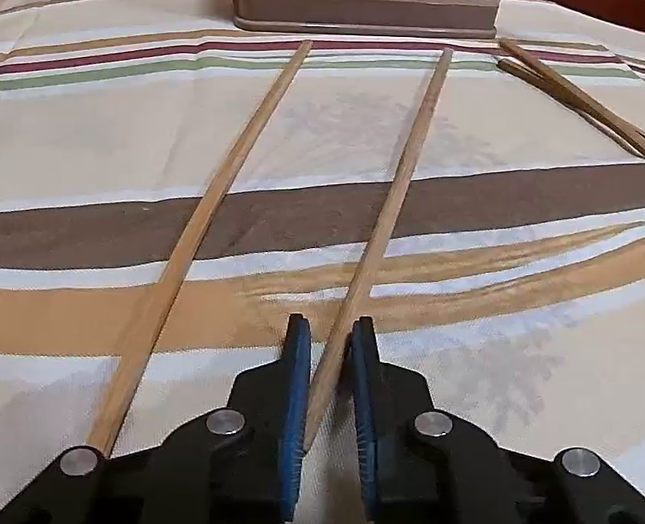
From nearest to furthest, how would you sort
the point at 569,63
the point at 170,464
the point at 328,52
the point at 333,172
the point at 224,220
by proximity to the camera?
1. the point at 170,464
2. the point at 224,220
3. the point at 333,172
4. the point at 328,52
5. the point at 569,63

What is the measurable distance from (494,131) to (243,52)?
0.140 m

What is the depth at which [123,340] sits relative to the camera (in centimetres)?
12.7

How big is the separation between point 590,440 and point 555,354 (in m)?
0.031

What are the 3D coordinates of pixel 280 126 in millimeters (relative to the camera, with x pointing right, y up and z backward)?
(-18, 58, -197)

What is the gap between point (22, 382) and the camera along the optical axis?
11.4 centimetres

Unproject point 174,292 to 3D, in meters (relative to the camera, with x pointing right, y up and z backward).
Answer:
(-0.045, -0.010, -0.139)

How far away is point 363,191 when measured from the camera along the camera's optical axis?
0.176 meters

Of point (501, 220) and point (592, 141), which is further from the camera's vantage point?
point (592, 141)

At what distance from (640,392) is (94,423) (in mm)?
164

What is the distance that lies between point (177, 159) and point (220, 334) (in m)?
0.081

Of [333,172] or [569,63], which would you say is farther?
[569,63]

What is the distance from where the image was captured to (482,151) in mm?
200

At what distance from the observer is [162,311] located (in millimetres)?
134

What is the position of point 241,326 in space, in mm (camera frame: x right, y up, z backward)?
(-23, -19, -135)

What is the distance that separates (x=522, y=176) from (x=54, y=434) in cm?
19.8

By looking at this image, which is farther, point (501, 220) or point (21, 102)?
point (21, 102)

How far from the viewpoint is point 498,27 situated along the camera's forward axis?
0.309m

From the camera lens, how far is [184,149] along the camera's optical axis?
183mm

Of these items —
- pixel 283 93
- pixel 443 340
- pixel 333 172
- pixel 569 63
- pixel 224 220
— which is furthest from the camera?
pixel 569 63

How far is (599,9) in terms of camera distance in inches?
21.89

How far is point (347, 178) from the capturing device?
17.9 cm

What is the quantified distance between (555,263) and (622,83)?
21.2 centimetres
